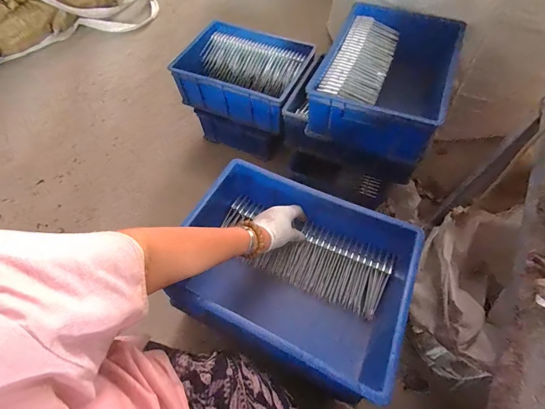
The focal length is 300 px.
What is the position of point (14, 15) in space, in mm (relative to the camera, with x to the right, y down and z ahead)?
(-1167, -856, 1357)

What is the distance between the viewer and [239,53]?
1.068 meters

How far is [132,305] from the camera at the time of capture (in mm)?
288

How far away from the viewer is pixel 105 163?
1156 mm

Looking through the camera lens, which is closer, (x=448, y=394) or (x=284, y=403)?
(x=284, y=403)

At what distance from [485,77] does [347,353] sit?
87.5 cm

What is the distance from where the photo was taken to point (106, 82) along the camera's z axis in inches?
53.64

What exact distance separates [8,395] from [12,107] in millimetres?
1560

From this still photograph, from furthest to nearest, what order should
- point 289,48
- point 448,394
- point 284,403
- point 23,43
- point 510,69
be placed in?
1. point 23,43
2. point 289,48
3. point 510,69
4. point 448,394
5. point 284,403

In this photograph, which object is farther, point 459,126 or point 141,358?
point 459,126

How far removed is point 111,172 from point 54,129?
33.2 centimetres

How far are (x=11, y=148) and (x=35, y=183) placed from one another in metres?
0.222

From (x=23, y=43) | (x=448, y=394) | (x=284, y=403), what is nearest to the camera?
(x=284, y=403)

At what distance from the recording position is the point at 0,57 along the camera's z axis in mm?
1374

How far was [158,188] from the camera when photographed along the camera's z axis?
1.129 metres

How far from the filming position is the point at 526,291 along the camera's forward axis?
30.0cm

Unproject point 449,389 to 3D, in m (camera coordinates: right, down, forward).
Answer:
(0.422, 0.443, 0.720)

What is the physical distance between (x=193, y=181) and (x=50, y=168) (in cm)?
53.5

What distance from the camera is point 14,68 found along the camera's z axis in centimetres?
144.0

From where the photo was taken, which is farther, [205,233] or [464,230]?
[464,230]

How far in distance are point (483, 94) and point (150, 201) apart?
116.4 cm

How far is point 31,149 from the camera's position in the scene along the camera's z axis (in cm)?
115.9

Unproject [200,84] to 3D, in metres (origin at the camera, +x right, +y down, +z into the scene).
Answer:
(-0.228, -0.380, 0.949)
